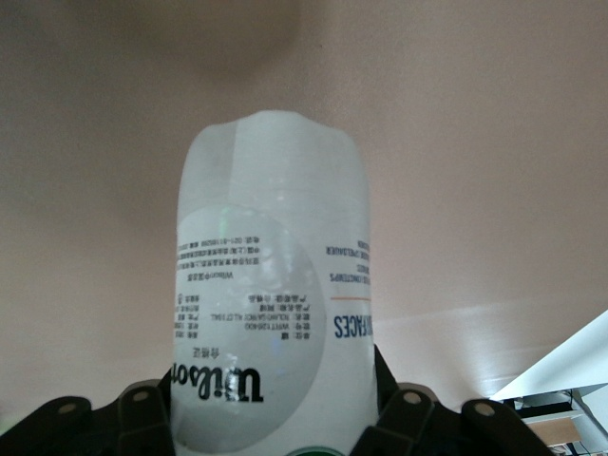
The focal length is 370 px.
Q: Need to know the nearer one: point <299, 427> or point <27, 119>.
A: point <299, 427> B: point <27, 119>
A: A
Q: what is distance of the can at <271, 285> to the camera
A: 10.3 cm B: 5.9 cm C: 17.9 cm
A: A
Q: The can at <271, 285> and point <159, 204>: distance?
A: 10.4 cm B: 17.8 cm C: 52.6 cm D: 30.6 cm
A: B
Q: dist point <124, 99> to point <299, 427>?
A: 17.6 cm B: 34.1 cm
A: A
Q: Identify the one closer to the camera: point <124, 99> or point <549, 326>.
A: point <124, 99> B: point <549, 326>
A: A
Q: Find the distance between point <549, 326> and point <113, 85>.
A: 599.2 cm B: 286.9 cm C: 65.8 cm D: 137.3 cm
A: C
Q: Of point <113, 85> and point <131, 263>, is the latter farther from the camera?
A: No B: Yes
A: B
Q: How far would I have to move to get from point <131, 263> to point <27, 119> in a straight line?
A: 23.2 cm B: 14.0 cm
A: B
